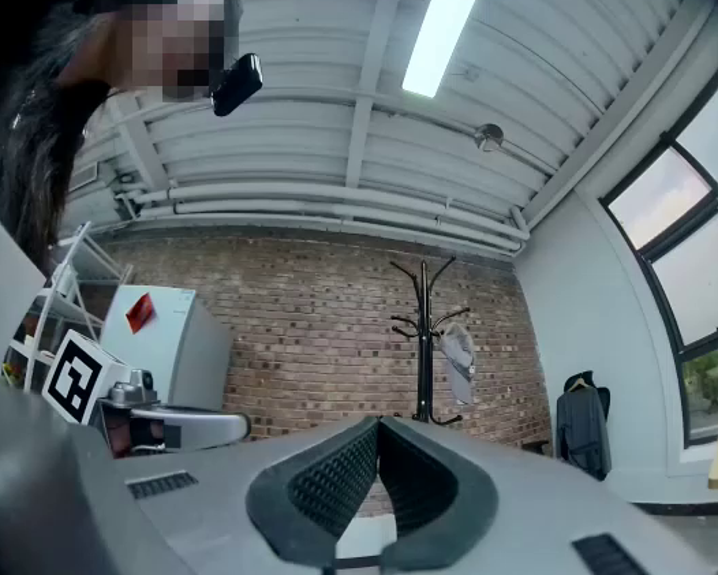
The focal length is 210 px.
Q1. When you look at this photo, can you tell me which of the two, the garment at (457, 363) or the stand at (425, 344), is positioned farther away from the camera that took it? Answer in a sentence.
A1. Comparing the garment at (457, 363) with the stand at (425, 344), the object at greater depth is the stand.

Q2. When you look at this photo, can you tell me which of the two, point (247, 398) or point (221, 312), is positioned farther away from the camera that took it? Answer in a sentence.
A2. Comparing point (247, 398) with point (221, 312), the object at greater depth is point (221, 312).

Q3. When you look at this photo, can you tell me which of the two, point (239, 407) or point (305, 148), is positioned farther away from the camera that took it? Answer in a sentence.
A3. Comparing point (239, 407) with point (305, 148), the object at greater depth is point (305, 148).

Q4. When you look at this photo, can you tell me which of the two, point (249, 294) or point (511, 269), is positioned farther away from the camera that took it? Answer in a sentence.
A4. Comparing point (249, 294) with point (511, 269), the object at greater depth is point (511, 269).

Q5. Compute the depth of point (438, 119) in camera coordinates. [centimetres] Answer in a sentence.
A5. Point (438, 119) sits 126cm from the camera.

Q6. In the actual world, the stand at (425, 344) is how far from the garment at (457, 363)? [centimetres] Answer in a sentence.
A6. The distance from the stand at (425, 344) to the garment at (457, 363) is 17cm.

